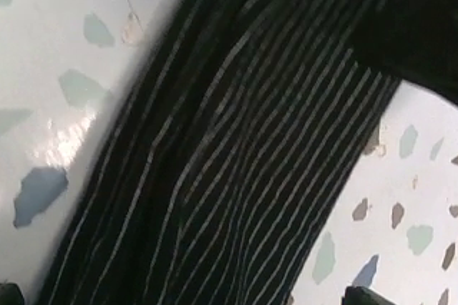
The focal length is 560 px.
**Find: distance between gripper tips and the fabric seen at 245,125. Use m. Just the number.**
0.06

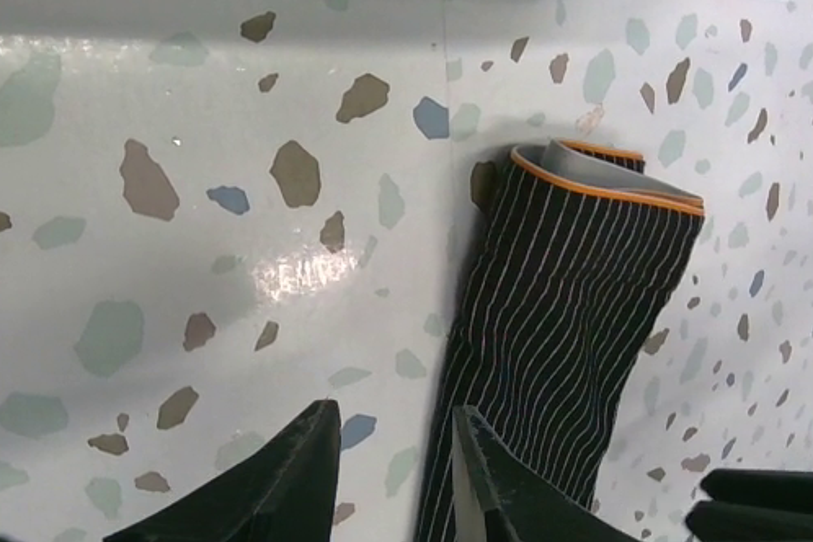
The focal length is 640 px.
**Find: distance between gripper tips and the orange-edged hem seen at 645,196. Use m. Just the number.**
0.13

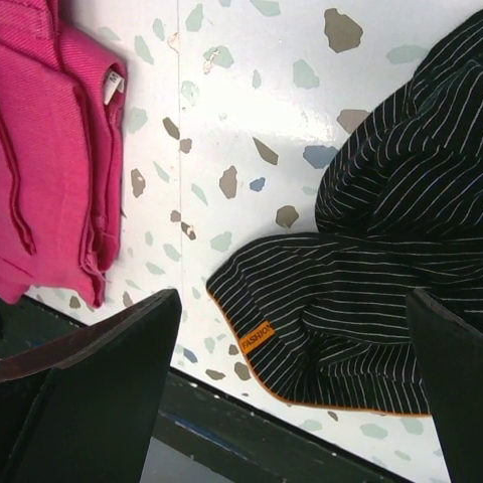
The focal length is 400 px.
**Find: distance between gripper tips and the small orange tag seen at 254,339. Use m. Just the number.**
0.10

